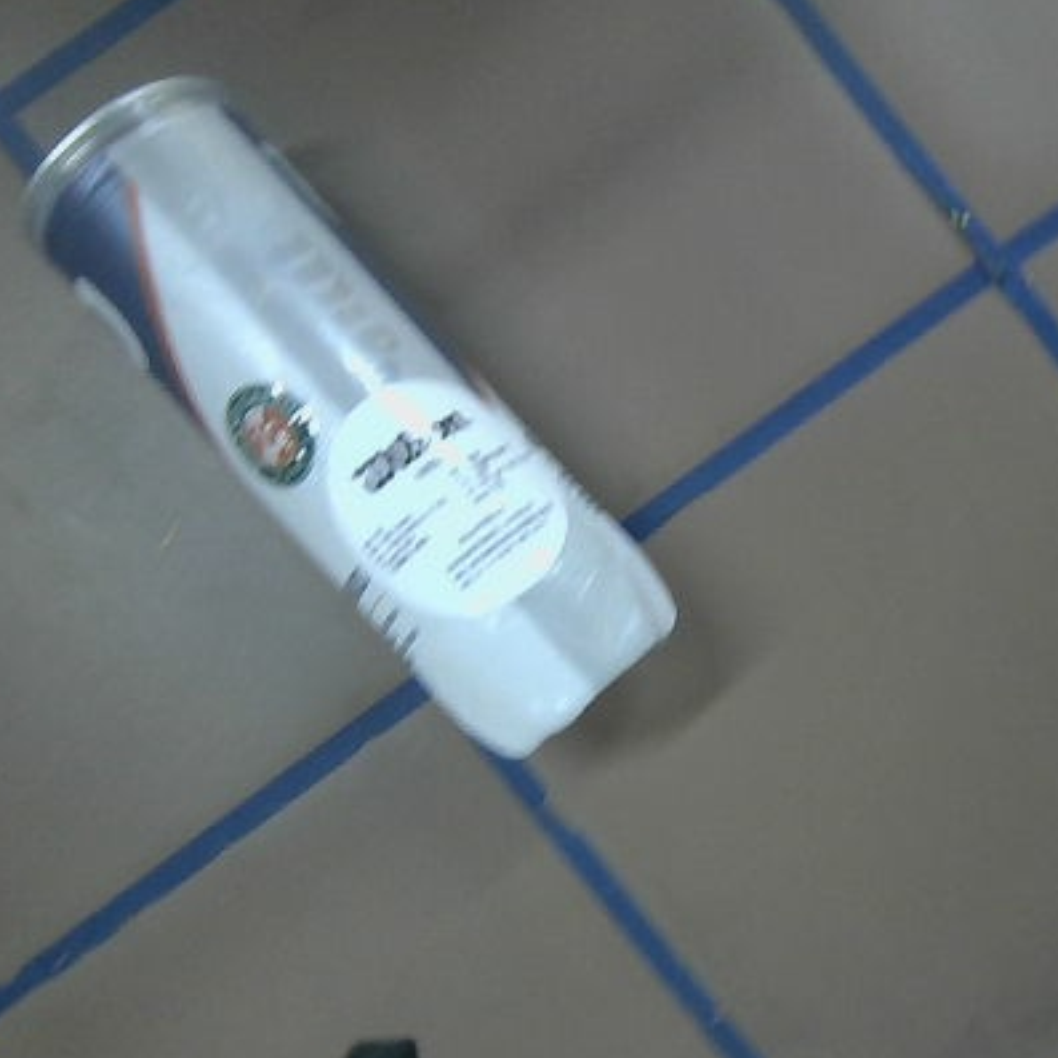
Judging from the image, the can is about 8.3 inches long.
To grasp the can, the gripper must open about 2.6 inches.
